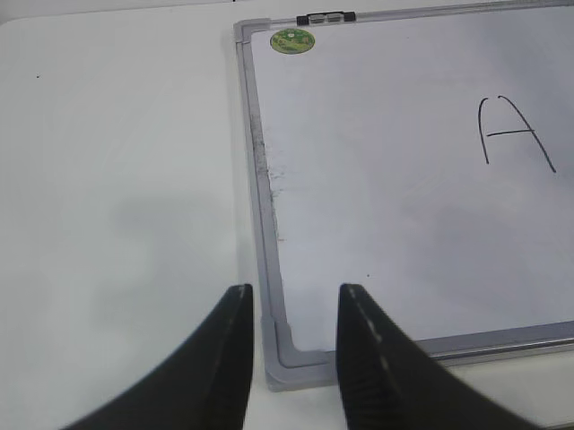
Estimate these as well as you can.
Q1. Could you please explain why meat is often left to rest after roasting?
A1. Resting lets the juices settle back through the meat, so it stays moister when it is carved.

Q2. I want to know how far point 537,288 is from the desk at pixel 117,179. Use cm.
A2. Around 35.8 centimetres, point to point.

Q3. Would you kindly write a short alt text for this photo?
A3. A robot gripper's two black fingers in front of a grey-framed whiteboard with a letter A drawn on it.

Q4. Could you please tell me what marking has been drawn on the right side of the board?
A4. It looks like a capital letter A, drawn in thin black lines.

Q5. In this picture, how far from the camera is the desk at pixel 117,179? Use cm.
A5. About 40.6 centimetres.

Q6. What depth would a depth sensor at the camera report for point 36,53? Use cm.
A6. 53.4 centimetres, roughly.

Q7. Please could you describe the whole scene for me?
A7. A whiteboard with a grey frame lies on a plain white surface, with a black letter A drawn on its right side. A green oval patch and a small dark fitting are near the top edge of the board. Two black gripper fingers reach in from the bottom of the view.

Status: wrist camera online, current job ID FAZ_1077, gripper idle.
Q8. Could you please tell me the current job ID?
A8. FAZ_1077

